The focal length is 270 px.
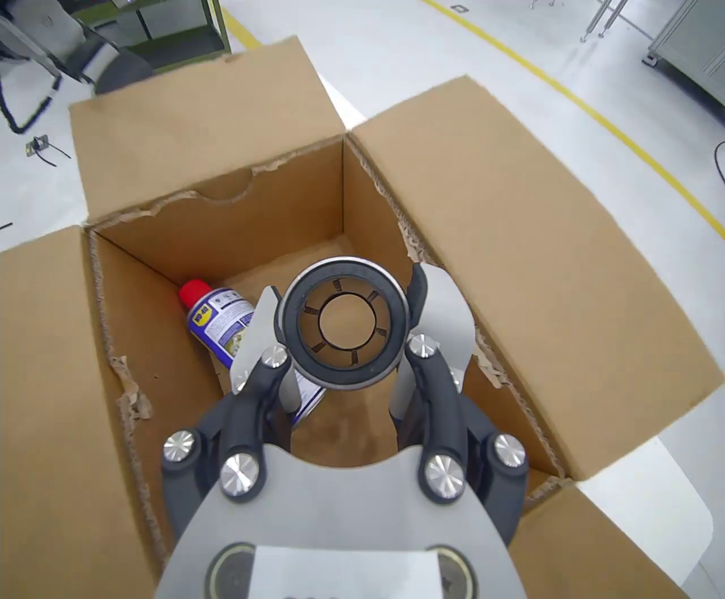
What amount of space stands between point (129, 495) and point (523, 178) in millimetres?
325

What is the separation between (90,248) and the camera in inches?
8.02

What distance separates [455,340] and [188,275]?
0.308 m

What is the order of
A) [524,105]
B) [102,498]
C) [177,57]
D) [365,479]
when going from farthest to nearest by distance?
[524,105]
[177,57]
[102,498]
[365,479]

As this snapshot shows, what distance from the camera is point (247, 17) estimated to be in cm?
176.5

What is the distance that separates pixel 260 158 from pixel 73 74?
196 millimetres

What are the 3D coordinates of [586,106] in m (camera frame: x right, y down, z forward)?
(1.508, -1.151, 1.535)

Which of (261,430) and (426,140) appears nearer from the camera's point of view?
(261,430)

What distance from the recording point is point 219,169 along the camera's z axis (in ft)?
0.734

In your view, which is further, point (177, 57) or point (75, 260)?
point (177, 57)

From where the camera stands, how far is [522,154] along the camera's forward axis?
200mm

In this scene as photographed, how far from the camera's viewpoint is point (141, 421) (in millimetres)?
171

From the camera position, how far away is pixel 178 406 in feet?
0.706

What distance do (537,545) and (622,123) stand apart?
95.34 inches

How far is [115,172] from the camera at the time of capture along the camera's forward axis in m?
0.216

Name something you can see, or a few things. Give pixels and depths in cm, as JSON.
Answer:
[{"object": "spray can", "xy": [217, 318], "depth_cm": 27.0}, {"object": "open box", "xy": [273, 227], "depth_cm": 30.3}]

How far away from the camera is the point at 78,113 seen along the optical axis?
22.2 centimetres

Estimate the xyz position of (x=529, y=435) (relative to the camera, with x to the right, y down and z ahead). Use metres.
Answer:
(0.115, 0.092, 0.162)
